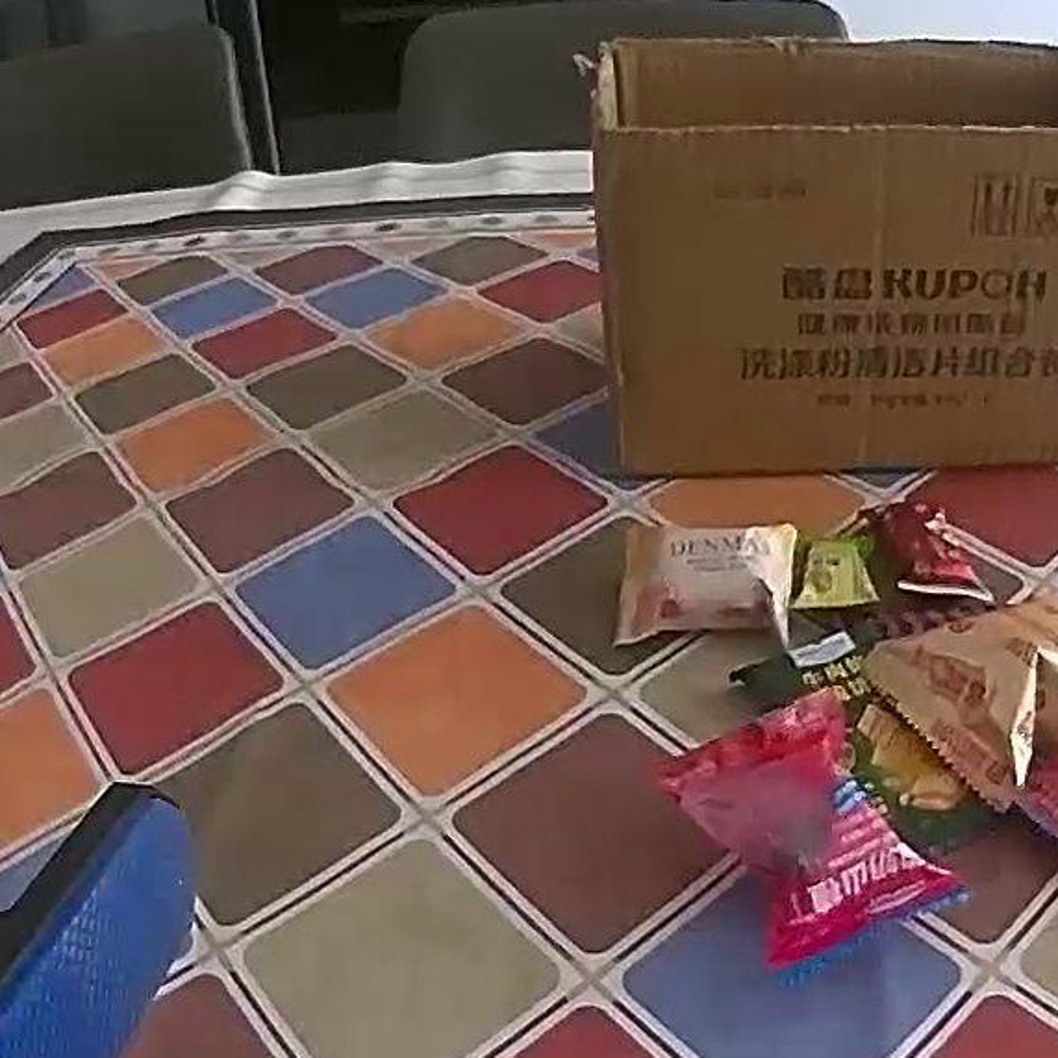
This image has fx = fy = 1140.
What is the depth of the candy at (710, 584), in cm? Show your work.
Physical size ≈ 5.8 cm
Edges: (622, 586), (789, 584)
Apparent size = √((789 - 622)² + (586 - 584)²) = 167 px
Depth = focal length · physical size / apparent size = 1140 · 5.8 / 167 = 39.6 cm
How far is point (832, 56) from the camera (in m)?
0.51
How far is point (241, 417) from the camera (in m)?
0.54
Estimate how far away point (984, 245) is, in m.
0.41
